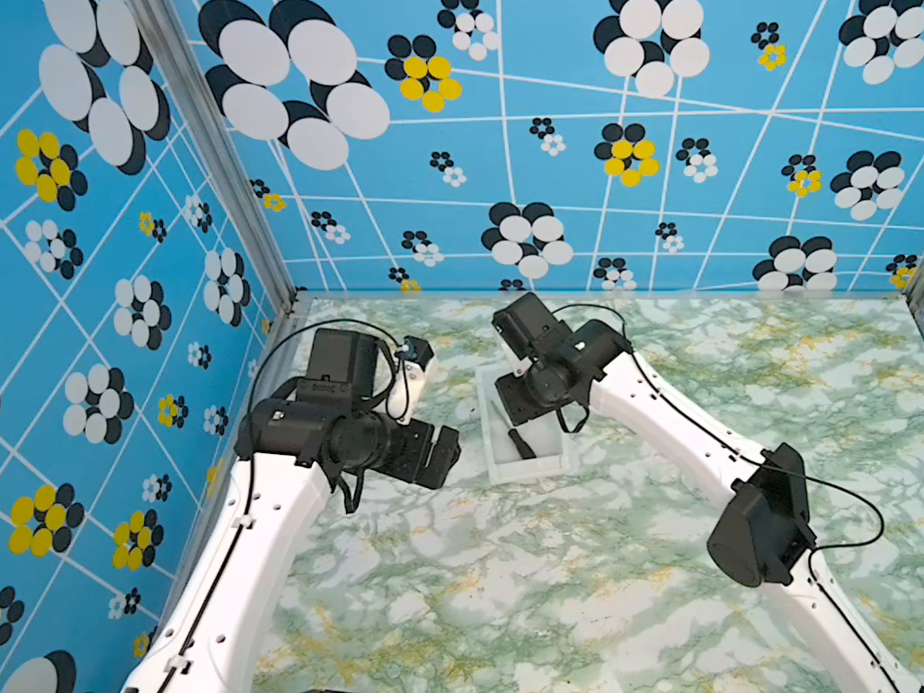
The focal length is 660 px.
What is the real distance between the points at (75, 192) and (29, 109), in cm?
9.8
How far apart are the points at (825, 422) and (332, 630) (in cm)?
78.3
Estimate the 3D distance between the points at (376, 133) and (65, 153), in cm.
40.9
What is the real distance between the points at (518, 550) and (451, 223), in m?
0.565
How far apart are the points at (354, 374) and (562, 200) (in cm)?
61.8
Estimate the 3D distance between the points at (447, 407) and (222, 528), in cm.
61.1
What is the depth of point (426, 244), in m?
1.189
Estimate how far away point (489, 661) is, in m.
0.829
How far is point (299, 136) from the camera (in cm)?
101.5
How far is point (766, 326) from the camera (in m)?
1.184
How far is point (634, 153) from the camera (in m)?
1.050
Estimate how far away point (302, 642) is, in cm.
84.4
